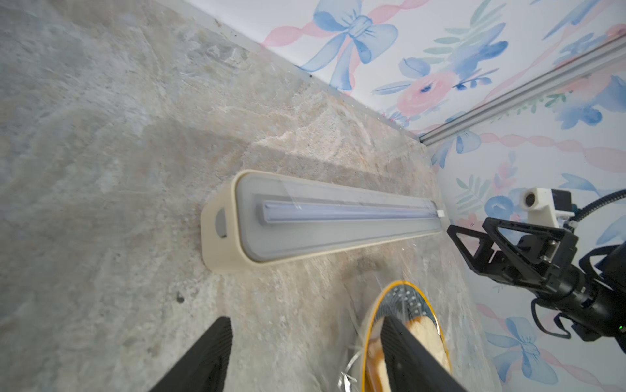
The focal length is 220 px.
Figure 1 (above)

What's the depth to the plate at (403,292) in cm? 27.0 cm
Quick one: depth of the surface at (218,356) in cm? 7.8 cm
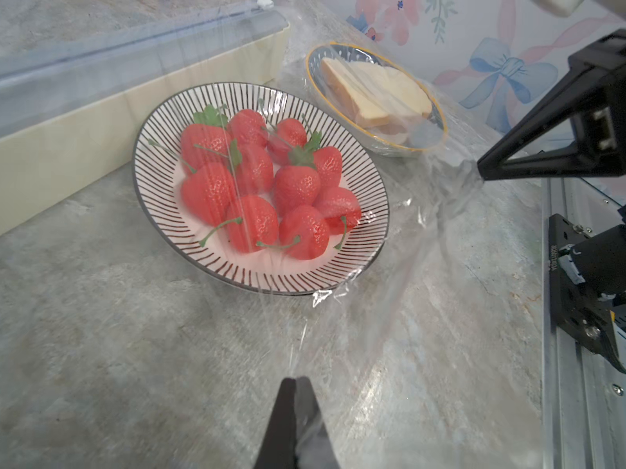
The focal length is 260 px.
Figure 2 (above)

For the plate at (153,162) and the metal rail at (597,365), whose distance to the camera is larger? the metal rail
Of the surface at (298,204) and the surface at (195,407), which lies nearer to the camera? the surface at (195,407)
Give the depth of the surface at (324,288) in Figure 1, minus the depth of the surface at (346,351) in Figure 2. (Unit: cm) 3.0 cm
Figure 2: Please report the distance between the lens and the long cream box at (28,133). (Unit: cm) 13.6 cm
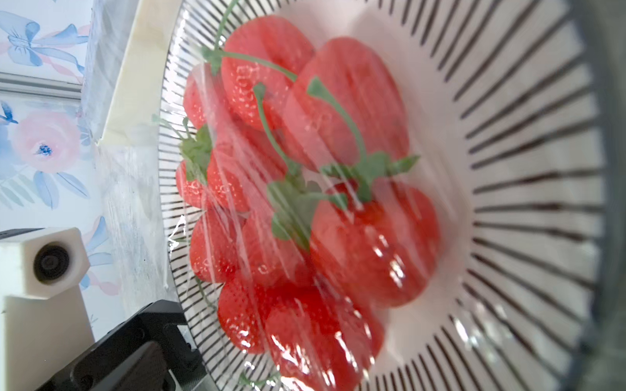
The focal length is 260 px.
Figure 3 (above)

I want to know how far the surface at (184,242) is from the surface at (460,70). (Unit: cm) 17.4 cm
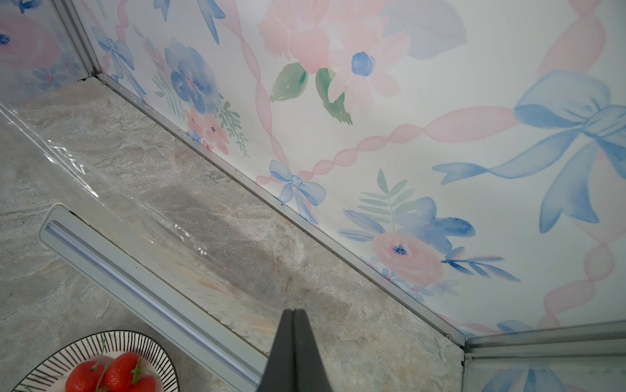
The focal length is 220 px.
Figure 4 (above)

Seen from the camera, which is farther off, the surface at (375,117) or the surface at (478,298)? the surface at (478,298)
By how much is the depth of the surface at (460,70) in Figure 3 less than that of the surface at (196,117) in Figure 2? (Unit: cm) 13.1 cm
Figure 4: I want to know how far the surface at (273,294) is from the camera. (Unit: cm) 42.6 cm
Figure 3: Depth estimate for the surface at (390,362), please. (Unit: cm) 11.4 cm
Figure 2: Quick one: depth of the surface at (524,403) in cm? 23.3 cm
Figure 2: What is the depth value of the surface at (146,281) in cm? 16.6 cm
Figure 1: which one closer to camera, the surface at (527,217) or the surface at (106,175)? the surface at (106,175)
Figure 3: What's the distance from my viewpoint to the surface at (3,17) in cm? 42.8 cm
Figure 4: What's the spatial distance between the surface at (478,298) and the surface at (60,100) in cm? 101.5 cm
